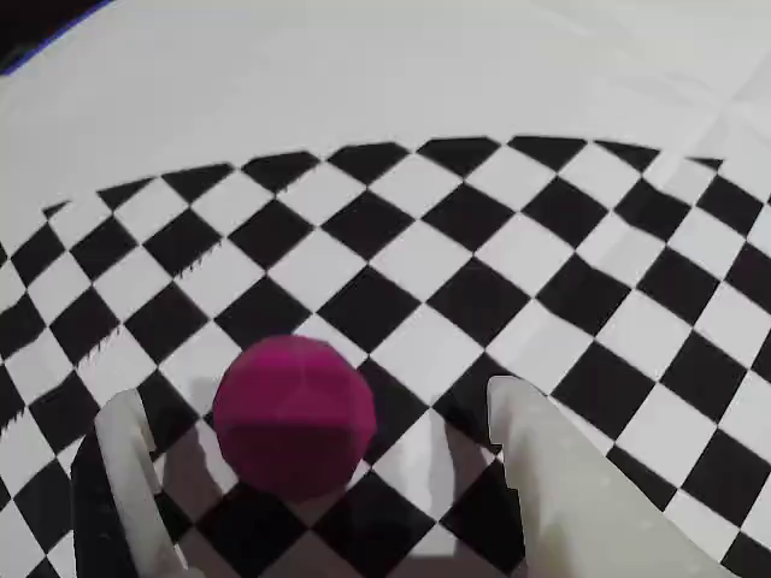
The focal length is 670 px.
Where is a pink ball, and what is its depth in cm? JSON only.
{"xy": [293, 406], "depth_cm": 11.9}
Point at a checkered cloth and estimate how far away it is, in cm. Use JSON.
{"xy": [453, 264], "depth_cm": 17.7}
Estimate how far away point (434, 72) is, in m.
0.228
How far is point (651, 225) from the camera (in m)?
0.184
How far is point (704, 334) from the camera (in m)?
0.162
